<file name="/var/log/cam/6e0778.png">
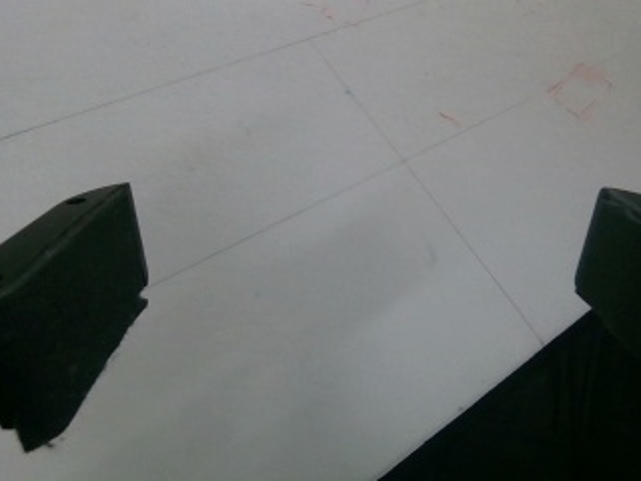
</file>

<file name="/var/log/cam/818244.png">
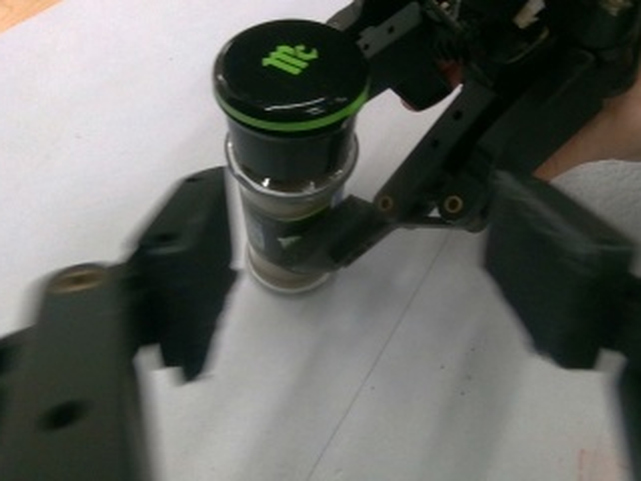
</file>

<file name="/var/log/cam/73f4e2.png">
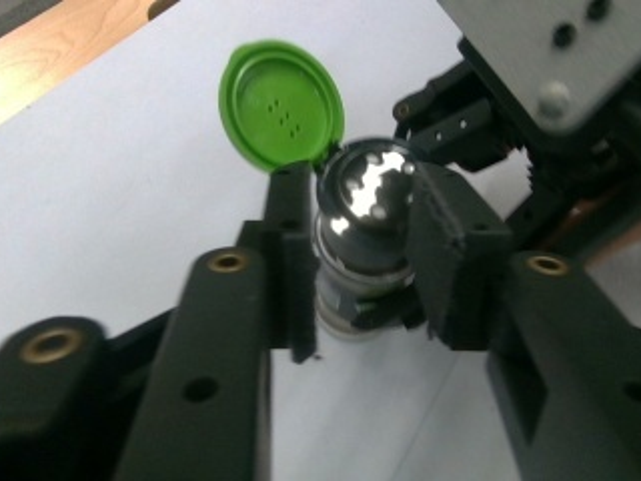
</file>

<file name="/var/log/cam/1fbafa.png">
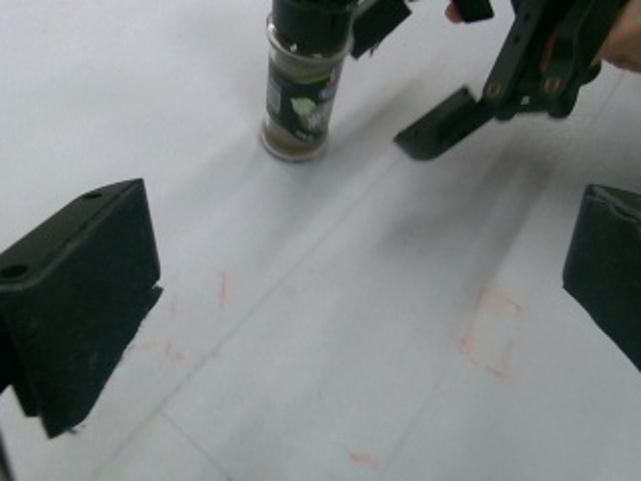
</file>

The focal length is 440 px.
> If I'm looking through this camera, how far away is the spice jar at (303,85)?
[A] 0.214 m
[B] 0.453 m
A
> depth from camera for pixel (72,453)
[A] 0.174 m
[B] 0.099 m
A
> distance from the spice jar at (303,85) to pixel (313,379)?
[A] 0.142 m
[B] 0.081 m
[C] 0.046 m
A
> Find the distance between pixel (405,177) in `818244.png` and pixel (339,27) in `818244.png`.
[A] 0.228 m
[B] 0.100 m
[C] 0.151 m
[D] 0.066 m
D
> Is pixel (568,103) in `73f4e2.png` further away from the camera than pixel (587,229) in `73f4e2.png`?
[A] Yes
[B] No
B
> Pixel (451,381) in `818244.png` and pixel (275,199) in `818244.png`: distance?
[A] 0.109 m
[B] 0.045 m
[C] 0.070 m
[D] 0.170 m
A
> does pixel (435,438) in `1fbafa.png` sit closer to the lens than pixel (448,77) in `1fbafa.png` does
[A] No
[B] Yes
B
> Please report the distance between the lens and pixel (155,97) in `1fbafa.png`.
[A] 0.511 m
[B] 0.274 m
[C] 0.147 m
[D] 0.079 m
B
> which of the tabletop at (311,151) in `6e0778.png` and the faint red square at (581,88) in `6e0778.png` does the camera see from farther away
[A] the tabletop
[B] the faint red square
B
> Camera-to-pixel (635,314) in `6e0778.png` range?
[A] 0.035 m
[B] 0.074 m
B
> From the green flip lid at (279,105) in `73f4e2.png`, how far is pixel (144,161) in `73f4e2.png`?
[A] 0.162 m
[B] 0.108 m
A
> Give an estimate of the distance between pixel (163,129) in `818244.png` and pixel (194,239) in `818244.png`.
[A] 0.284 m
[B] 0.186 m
B
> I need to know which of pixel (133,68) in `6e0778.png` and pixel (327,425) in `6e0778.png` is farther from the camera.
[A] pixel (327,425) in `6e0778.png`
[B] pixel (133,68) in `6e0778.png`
B
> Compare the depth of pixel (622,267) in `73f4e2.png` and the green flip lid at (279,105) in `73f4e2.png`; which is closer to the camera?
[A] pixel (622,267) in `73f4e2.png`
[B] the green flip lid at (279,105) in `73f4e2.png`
B
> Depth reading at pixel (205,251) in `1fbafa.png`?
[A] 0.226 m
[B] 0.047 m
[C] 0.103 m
A
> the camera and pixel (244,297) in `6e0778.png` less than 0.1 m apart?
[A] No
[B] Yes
A
